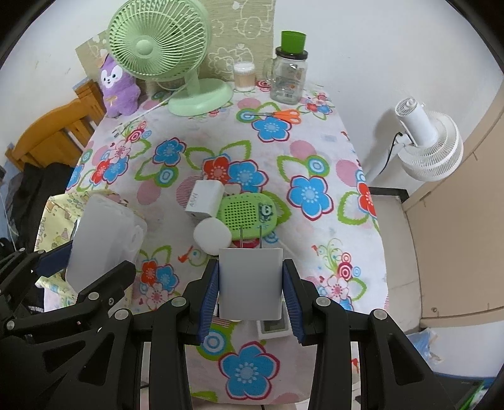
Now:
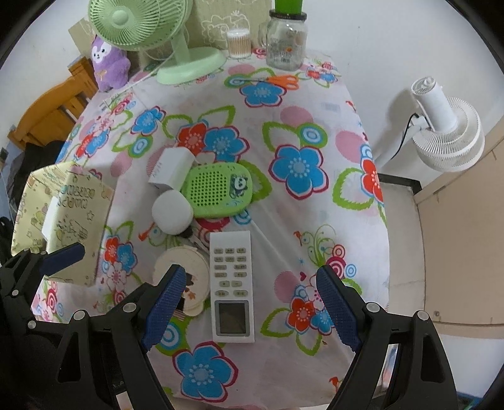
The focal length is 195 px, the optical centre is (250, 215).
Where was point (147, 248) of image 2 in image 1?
[188, 269]
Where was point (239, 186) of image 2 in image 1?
[266, 212]
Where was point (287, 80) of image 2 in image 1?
[291, 114]
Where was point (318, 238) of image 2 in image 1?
[330, 249]
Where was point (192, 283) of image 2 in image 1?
hidden
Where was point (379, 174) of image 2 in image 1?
[370, 189]
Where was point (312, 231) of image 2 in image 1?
[325, 244]
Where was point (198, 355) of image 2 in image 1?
[243, 355]
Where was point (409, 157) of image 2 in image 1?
[395, 170]
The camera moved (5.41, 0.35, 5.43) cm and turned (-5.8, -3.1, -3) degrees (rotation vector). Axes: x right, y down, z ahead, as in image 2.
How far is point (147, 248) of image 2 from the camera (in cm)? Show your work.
In image 1: (188, 269)
Lens distortion: too large to triangulate
Depth ~ 22.4 cm
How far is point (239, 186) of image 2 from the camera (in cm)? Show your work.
In image 1: (266, 212)
Lens distortion: small
Without the rotation = (266, 212) rotated by (5.8, 3.1, 3) degrees = (277, 193)
Parallax in x = 277 - 239 = 38 px
Pixels from centre = 277 - 250 = 27 px
Depth = (focal length * move right - pixels from centre * move ahead) / parallax = (195 * 5.41 - 27 * 5.43) / 38 = (1054.95 - 146.61) / 38 = 908.34 / 38 = 23.9 cm
